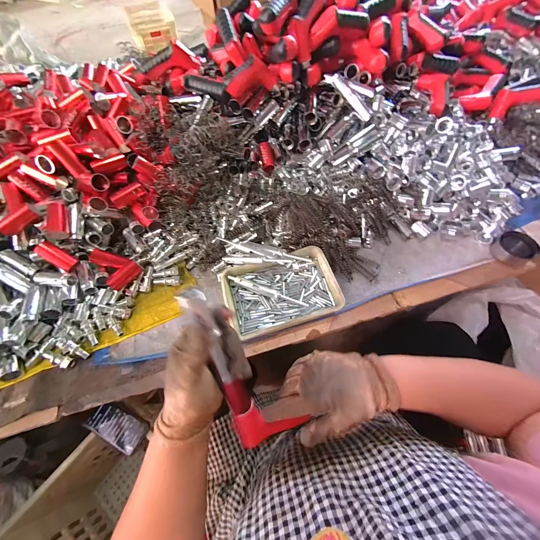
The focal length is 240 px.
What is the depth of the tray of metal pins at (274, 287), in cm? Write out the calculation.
Edge pixels: (227, 307), (334, 275)
Real size ~ 21.0 cm
Size in the image = sqrt((334 - 227)**2 + (307 - 275)**2) = 112 px
Depth = focal length * real size / size in the image = 240 * 21.0 / 112 = 45.0 cm
